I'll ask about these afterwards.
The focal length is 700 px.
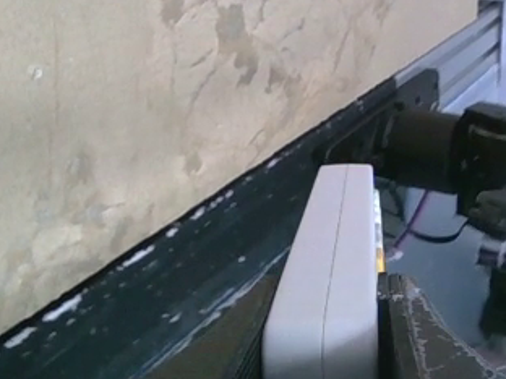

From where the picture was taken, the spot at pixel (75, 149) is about 12.2 inches away.
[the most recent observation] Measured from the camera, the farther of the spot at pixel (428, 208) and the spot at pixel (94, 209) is the spot at pixel (428, 208).
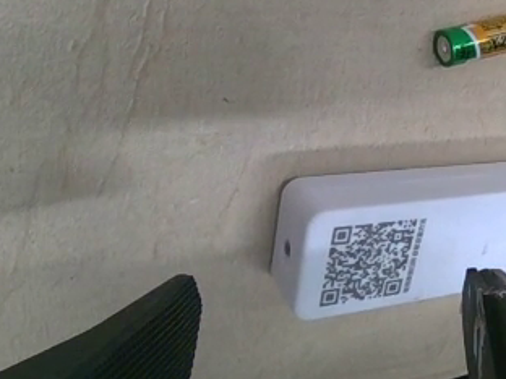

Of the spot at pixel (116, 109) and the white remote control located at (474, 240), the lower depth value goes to the spot at pixel (116, 109).
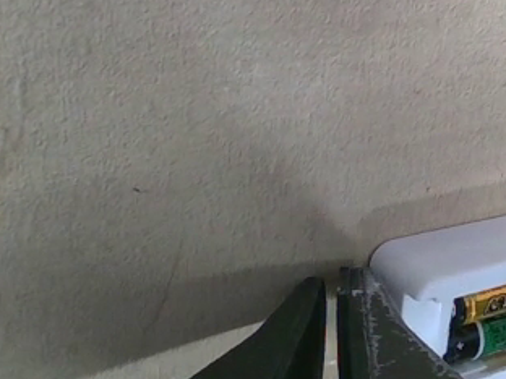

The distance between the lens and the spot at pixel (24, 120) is 4.2 inches.
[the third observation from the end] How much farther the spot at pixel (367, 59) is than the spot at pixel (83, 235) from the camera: 7.3 inches.
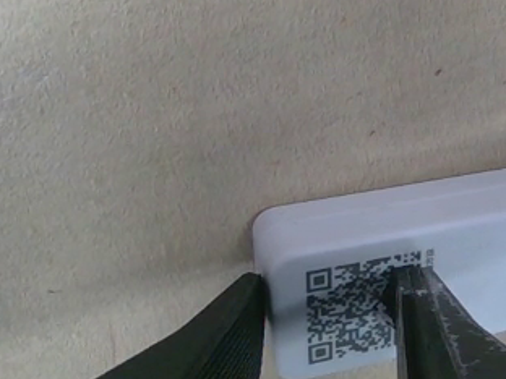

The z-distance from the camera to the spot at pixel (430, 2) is 5.5 inches.
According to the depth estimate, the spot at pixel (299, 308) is 5.7 inches from the camera.
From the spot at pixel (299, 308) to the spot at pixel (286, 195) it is 1.0 inches.
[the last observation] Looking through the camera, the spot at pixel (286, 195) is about 6.1 inches away.
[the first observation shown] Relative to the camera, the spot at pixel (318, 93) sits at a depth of 18.3 inches.
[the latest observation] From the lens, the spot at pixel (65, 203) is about 5.8 inches away.
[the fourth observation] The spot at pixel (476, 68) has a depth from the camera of 5.9 inches.
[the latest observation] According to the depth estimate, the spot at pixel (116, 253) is 6.1 inches from the camera.
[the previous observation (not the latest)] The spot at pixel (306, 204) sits 5.4 inches from the camera.
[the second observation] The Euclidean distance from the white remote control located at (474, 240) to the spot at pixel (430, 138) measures 1.3 inches.
